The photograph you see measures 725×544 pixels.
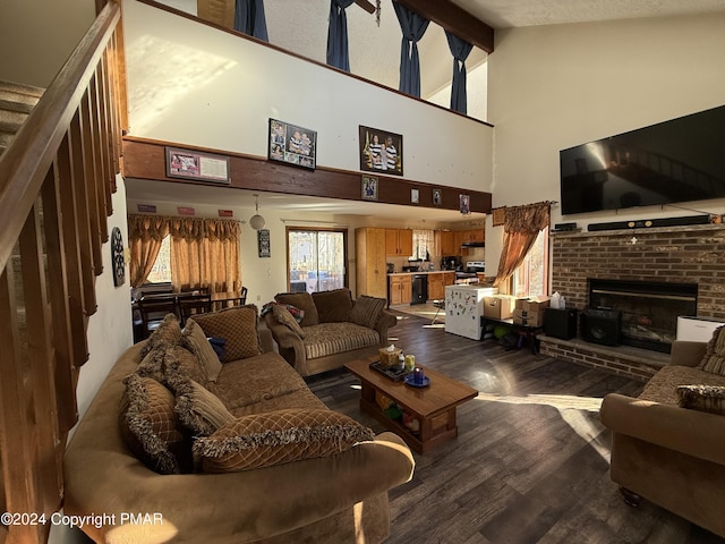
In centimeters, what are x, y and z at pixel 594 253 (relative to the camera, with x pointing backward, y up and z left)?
(-381, 24, -294)

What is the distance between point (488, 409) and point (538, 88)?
4.48 m

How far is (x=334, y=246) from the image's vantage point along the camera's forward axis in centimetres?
721

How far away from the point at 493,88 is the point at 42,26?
18.0ft

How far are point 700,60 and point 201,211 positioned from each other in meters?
6.85

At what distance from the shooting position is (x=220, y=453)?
0.91 metres

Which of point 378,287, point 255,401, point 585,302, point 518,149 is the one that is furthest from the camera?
point 378,287

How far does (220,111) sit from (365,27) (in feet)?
11.9

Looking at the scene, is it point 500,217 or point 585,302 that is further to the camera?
point 500,217

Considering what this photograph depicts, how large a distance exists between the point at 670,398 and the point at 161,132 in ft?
14.1

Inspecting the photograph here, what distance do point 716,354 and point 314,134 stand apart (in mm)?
4044

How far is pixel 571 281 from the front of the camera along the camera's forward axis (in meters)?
4.05

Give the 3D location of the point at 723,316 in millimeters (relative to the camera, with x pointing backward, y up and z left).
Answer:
(-2951, -439, -3542)

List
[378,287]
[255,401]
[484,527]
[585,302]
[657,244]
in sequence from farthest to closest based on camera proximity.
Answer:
1. [378,287]
2. [585,302]
3. [657,244]
4. [255,401]
5. [484,527]

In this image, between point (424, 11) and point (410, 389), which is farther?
point (424, 11)

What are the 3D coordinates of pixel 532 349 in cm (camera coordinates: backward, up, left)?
(-400, -103, -227)

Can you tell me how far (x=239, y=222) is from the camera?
572 cm

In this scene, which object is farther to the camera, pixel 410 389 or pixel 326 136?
pixel 326 136

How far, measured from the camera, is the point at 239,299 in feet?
16.1

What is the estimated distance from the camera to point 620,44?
3.59 meters

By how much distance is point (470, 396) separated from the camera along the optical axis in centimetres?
214

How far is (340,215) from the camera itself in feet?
23.2

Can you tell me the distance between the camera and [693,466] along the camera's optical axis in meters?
1.41
